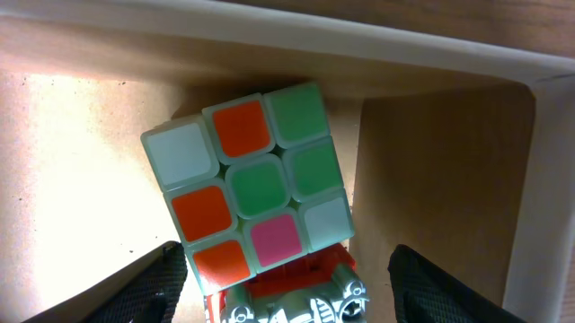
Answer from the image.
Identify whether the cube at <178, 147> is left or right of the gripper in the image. Left for the cube at <178, 147>.
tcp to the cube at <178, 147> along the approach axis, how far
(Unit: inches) That'd be 0.3 inches.
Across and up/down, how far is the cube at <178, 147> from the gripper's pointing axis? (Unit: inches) The gripper should go 1.2 inches left and 1.5 inches up.
